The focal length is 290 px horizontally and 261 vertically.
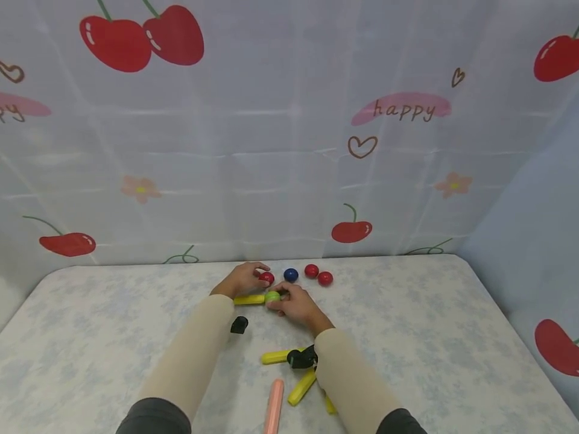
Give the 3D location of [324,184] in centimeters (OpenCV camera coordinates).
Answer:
(7.0, -7.1, 56.1)

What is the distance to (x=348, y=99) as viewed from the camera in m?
0.43

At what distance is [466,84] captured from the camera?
431 millimetres

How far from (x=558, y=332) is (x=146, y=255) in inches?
32.82

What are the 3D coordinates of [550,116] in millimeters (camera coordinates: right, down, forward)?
(428, -183, 448)

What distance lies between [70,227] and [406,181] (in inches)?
27.45

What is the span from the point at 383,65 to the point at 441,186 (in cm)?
30.2

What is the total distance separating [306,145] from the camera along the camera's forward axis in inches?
19.44

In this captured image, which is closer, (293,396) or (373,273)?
(293,396)

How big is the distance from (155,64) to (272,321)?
1.691 feet

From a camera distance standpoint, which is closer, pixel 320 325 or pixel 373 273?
pixel 320 325

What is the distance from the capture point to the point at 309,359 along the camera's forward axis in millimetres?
461

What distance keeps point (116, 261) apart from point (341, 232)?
0.53 metres

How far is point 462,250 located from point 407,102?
46.3 cm

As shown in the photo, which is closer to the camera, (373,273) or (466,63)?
(466,63)

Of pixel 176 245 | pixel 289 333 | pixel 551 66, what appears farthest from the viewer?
pixel 176 245

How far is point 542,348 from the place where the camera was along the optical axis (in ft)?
1.62

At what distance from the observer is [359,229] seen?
0.66 metres

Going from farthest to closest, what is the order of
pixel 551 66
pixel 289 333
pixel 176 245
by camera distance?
pixel 176 245, pixel 289 333, pixel 551 66

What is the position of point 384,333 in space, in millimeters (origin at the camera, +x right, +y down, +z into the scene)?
(190, 257, 562)

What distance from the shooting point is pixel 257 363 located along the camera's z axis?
0.52 meters

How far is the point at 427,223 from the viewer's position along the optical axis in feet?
2.12

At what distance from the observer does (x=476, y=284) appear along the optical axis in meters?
0.64
